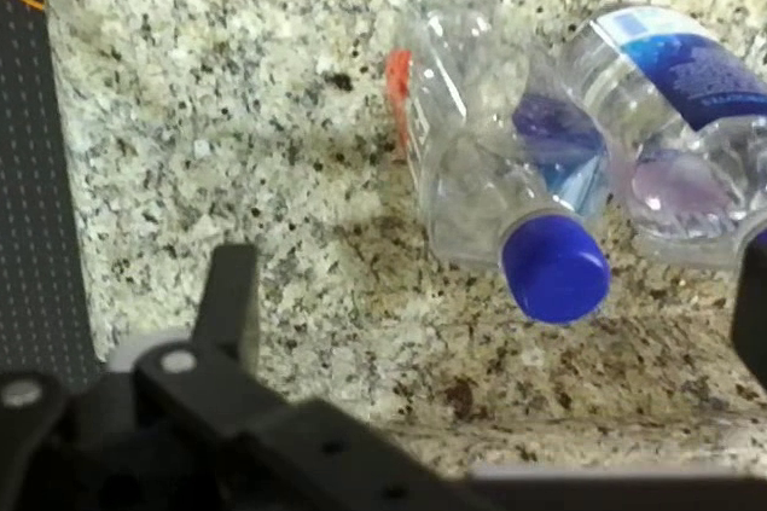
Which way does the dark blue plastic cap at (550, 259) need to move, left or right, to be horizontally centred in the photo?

left

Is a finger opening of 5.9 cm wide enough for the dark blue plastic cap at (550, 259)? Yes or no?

yes

